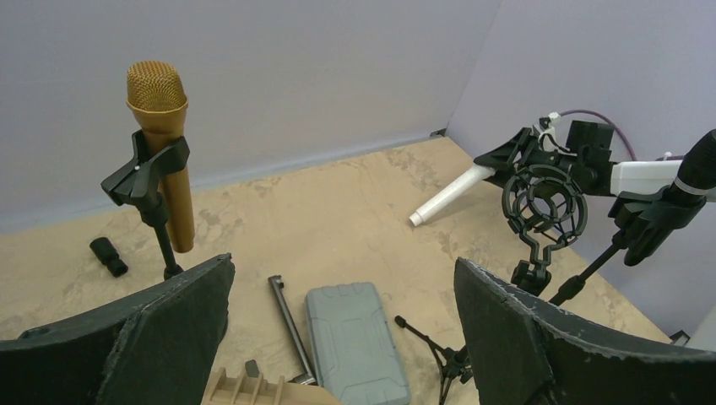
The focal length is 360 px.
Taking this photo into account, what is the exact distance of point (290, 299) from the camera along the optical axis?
1.996ft

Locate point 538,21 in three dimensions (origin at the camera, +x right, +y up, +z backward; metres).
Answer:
(0.392, 0.413, -0.805)

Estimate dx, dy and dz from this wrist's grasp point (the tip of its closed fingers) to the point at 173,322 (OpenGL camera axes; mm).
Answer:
(-43, -7, 51)

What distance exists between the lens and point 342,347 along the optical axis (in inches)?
20.48

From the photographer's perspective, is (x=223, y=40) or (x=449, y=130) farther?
(x=449, y=130)

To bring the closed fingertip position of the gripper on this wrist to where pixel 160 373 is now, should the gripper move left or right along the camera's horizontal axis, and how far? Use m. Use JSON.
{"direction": "left", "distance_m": 0.044}

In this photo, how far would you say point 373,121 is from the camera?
916 mm

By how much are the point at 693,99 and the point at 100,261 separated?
1037 millimetres

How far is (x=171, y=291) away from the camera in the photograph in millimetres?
100

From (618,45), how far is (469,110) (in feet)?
1.27

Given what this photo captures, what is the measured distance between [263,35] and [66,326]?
0.64 meters

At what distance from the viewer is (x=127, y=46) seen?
1.729 feet

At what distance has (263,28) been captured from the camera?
0.61 m

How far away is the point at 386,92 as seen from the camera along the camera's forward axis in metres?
0.87

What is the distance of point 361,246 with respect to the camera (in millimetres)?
719

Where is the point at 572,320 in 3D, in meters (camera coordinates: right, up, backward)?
(0.050, -0.027, -0.085)

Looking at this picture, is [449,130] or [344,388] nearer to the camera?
[344,388]

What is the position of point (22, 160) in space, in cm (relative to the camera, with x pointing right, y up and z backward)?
(-52.9, 7.0, -55.6)

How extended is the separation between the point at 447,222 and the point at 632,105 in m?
0.42

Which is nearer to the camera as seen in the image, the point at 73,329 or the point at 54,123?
the point at 73,329

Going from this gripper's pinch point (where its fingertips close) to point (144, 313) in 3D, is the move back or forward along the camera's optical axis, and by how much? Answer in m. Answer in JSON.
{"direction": "back", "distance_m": 0.063}

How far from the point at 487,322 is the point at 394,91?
2.730 feet

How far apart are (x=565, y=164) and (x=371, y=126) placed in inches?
18.03

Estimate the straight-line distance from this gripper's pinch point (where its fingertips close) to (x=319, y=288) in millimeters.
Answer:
450

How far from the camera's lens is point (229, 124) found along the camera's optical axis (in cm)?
70.3

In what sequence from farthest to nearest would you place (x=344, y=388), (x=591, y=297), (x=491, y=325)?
(x=591, y=297)
(x=344, y=388)
(x=491, y=325)

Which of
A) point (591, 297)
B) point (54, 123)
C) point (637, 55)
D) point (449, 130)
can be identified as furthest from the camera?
point (449, 130)
